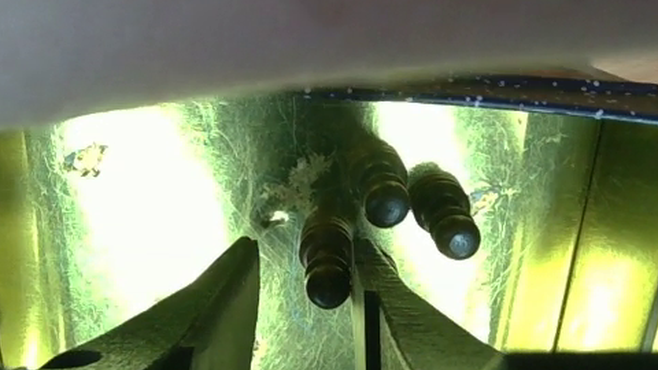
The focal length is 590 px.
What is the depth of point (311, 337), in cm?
17.9
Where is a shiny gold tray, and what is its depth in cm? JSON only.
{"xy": [19, 235], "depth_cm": 16.2}
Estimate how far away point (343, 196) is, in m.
0.16
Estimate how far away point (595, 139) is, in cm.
15.8
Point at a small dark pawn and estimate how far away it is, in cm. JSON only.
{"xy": [440, 200], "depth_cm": 14.8}
